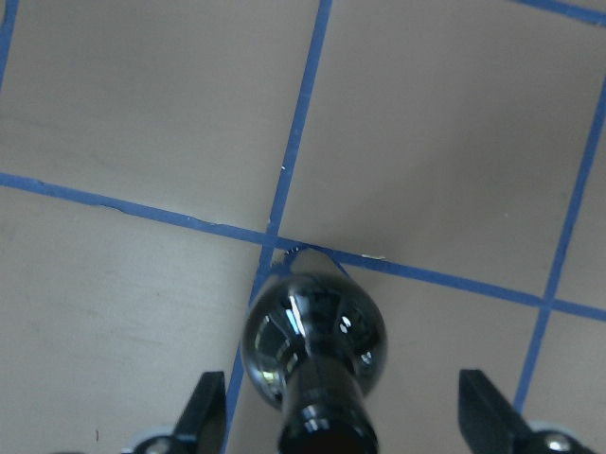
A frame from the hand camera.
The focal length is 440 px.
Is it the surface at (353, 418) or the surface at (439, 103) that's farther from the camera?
The surface at (439, 103).
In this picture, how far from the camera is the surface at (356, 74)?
Roughly 35.7 cm.
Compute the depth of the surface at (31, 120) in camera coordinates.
Roughly 35.2 cm.
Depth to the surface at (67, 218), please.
Roughly 35.8 cm.
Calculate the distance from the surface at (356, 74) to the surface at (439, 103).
Roughly 7.3 cm.
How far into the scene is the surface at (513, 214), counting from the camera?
Roughly 36.8 cm.
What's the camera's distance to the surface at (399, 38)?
Roughly 35.6 cm.
